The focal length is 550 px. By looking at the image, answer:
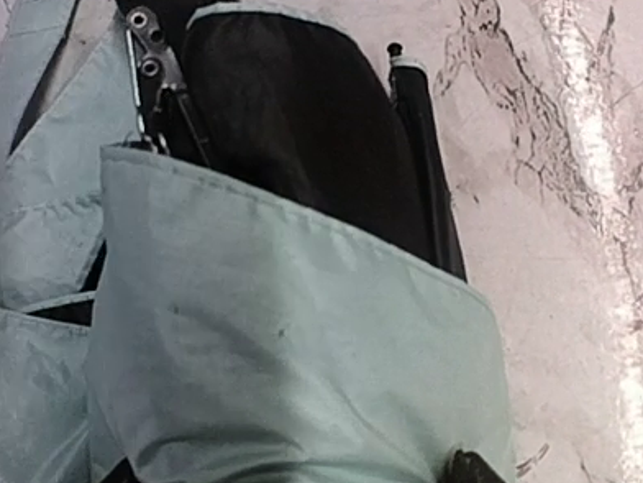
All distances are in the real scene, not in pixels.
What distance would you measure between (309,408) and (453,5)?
0.120 metres

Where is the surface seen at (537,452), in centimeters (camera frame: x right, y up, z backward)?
(5.4, -5.4, -12.6)

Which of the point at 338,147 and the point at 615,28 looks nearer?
the point at 338,147

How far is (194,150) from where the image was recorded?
0.084 m

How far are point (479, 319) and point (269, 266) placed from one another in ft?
0.134

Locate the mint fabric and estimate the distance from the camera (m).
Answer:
(286, 367), 0.071 m

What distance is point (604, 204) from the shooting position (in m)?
0.130

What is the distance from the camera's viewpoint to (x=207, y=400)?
6.9cm

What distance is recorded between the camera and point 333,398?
0.240 ft

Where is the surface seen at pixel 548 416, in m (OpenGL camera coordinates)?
(0.057, -0.044, -0.127)

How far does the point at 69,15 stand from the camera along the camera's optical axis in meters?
0.167

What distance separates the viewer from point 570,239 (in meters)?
0.131

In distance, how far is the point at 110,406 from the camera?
0.076 metres

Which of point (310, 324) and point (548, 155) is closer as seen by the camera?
point (310, 324)

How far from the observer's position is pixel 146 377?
0.235ft

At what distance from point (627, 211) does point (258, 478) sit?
0.113 metres

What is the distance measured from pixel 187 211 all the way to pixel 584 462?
116 millimetres
